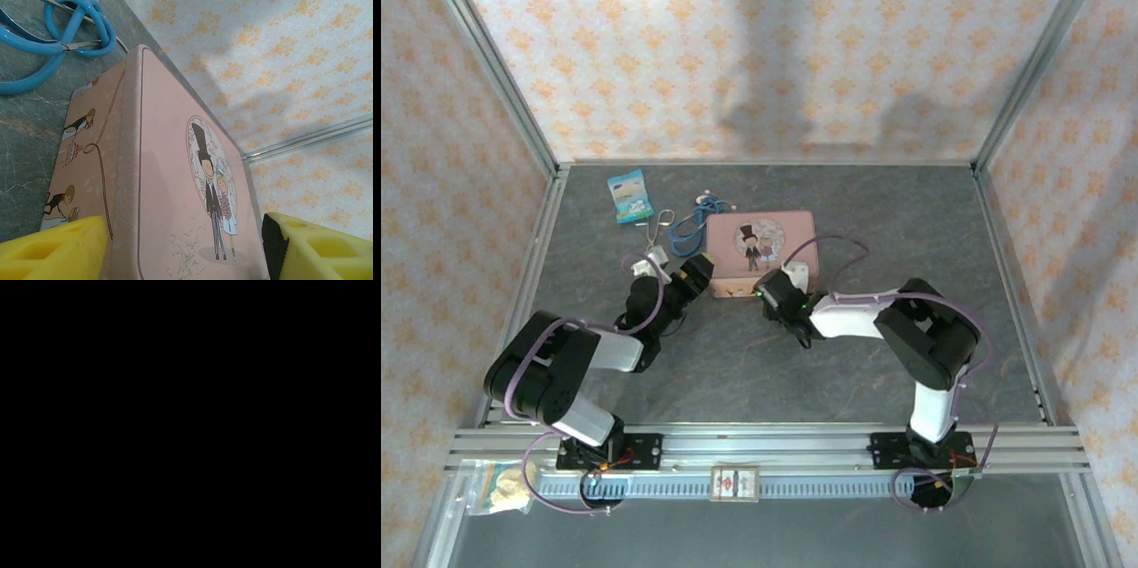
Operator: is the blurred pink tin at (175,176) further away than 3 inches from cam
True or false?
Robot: true
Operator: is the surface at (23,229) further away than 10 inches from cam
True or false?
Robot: false
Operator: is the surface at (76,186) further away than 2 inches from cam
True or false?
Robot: true
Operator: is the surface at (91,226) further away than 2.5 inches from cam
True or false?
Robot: true
